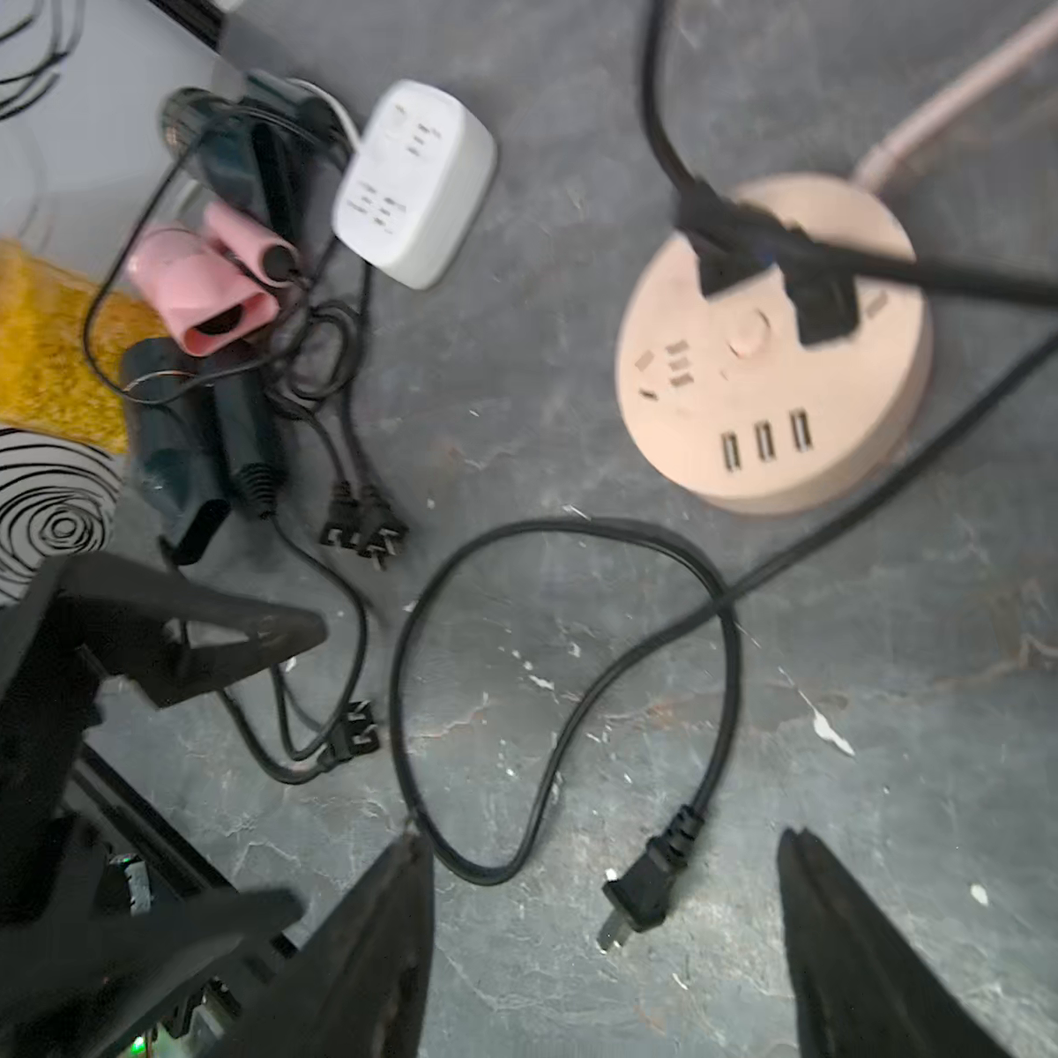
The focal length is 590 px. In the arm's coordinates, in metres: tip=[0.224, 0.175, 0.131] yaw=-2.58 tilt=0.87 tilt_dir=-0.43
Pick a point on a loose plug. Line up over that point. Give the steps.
Loose plug: pixel (637, 895)
Spot straight below the gripper: (816, 765)
Offset right in the image ≈ -0.058 m
Offset up in the image ≈ -0.043 m
Image right, in the arm's axes = (cos(yaw), sin(yaw)) = (cos(-2.58), sin(-2.58)) = (-0.846, -0.533)
Image up, in the arm's axes = (-sin(yaw), cos(yaw)) = (0.533, -0.846)
Move = offset right × image right + offset up × image up = -0.058 × (-0.846, -0.533) + (-0.043) × (0.533, -0.846) = (0.026, 0.067) m
New position = tip + move = (0.224, 0.175) + (0.026, 0.067) = (0.250, 0.242) m
Distance to move = √(0.026² + 0.067²) = 0.072 m
Already lined up (within 0.02 m)? 0.072 ≥ 0.02, so no
